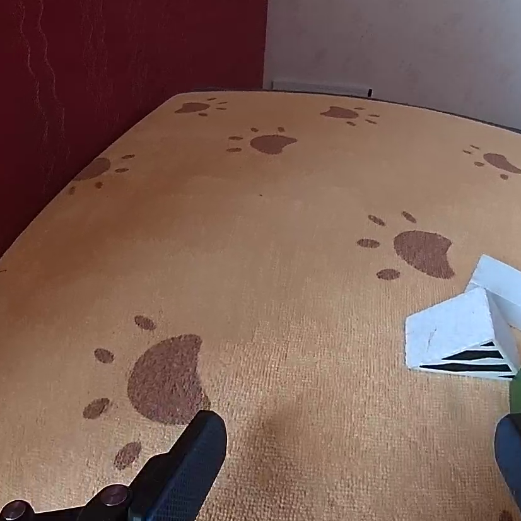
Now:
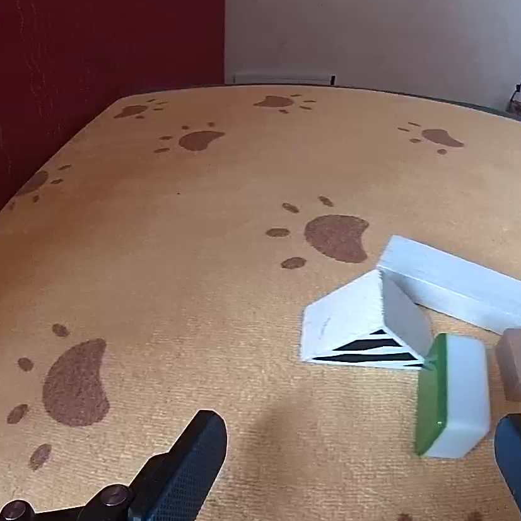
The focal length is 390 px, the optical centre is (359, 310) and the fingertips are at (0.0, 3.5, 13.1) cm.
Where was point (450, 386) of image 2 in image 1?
out of view
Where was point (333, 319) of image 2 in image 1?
[440, 330]
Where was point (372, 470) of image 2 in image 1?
[477, 471]
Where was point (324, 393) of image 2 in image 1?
[431, 399]
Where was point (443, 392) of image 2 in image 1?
out of view
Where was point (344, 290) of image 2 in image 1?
[449, 303]
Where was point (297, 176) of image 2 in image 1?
[377, 190]
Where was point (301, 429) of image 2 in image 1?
[413, 433]
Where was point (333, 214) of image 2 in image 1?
[418, 230]
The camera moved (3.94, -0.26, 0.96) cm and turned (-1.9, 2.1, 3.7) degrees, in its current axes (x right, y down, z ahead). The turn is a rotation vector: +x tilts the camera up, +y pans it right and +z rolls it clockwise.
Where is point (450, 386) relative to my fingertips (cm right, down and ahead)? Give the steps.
Match in image 1: out of view, so can't triangulate
Depth ≈ 12.7 cm
Right of the camera ≈ 3.1 cm
Down from the camera ≈ 2.6 cm
Offset = (right, down, depth) − fingertips = (3.1, 2.6, 12.7) − (0.0, 3.5, 13.1) = (3.1, -0.9, -0.4) cm
Between the fingers? maybe
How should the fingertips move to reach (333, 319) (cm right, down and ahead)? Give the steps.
Match in image 1: (440, 330)
Lens distortion: small
With the camera's turn undone = (440, 330) rotated by (1.9, -2.1, -3.7) degrees = (426, 312)
Parallax in x = 426 − 333 = 93 px
Pixels from centre = 426 − 359 = 67 px
Depth = (focal length × move right − pixels from centre × move ahead) / parallax = (390 × 3.94 − 67 × 0.96) / 93 = (1536.6 − 64.32) / 93 = 1472.28 / 93 = 15.8 cm
Right of the camera = (x − centre x) × depth / focal length = (333 − 359) × 15.8 / 390 = -1.1 cm
Down from the camera = (y − centre y) × depth / focal length = (319 − 310) × 15.8 / 390 = 0.4 cm
Offset = (right, down, depth) − fingertips = (-1.1, 0.4, 15.8) − (0.0, 3.5, 13.1) = (-1.1, -3.1, 2.7) cm
Between the fingers? no
